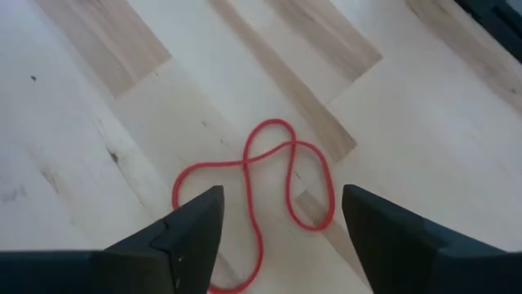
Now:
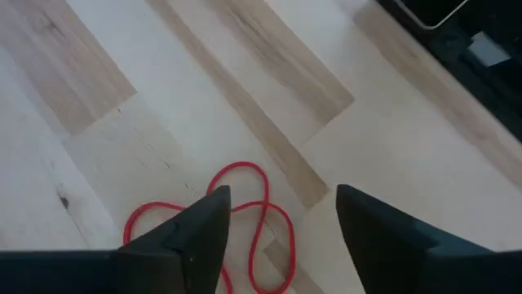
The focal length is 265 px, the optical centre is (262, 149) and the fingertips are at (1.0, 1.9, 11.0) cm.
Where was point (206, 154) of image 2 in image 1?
[240, 113]
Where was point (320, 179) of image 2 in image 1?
[348, 133]
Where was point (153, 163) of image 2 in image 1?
[192, 123]
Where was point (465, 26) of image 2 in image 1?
out of view
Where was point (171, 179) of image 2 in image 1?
[208, 137]
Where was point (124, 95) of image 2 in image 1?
[160, 59]
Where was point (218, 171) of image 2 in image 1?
[252, 129]
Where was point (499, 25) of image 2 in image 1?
out of view
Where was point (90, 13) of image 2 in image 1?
out of view
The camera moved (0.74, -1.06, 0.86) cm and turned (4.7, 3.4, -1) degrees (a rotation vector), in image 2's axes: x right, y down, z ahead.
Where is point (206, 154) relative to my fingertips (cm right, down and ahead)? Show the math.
In image 1: (240, 113)
Lens distortion: small
Corrected for the turn = (240, 113) rotated by (-4.7, -3.4, 1) degrees = (225, 134)
Parallax in y = 134 - 154 = -20 px
Pixels from centre = 134 - 149 = -15 px
Depth = (focal length * move down - pixels from centre * move ahead) / parallax = (265 * (-1.06) - (-15) * 0.86) / (-20) = (-280.9 - (-12.9)) / (-20) = -268 / (-20) = 13.4 cm
Right of the camera = (x - centre x) * depth / focal length = (206 - 262) * 13.4 / 265 = -2.8 cm
Down from the camera = (y - centre y) * depth / focal length = (154 - 149) * 13.4 / 265 = 0.3 cm
From the fingertips = (right, down, depth) - fingertips = (-2.8, 0.3, 13.4) - (1.0, 1.9, 11.0) = (-3.8, -1.6, 2.4) cm
Between the fingers? no
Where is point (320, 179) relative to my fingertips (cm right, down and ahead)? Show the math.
In image 1: (348, 133)
Lens distortion: small
Corrected for the turn = (348, 133) rotated by (-4.7, -3.4, 1) degrees = (331, 156)
Parallax in y = 156 - 179 = -23 px
Pixels from centre = 156 - 149 = 7 px
Depth = (focal length * move down - pixels from centre * move ahead) / parallax = (265 * (-1.06) - 7 * 0.86) / (-23) = (-280.9 - 6.02) / (-23) = -286.92 / (-23) = 12.5 cm
Right of the camera = (x - centre x) * depth / focal length = (320 - 262) * 12.5 / 265 = 2.7 cm
Down from the camera = (y - centre y) * depth / focal length = (179 - 149) * 12.5 / 265 = 1.4 cm
From the fingertips = (right, down, depth) - fingertips = (2.7, 1.4, 12.5) - (1.0, 1.9, 11.0) = (1.7, -0.5, 1.5) cm
Between the fingers? no
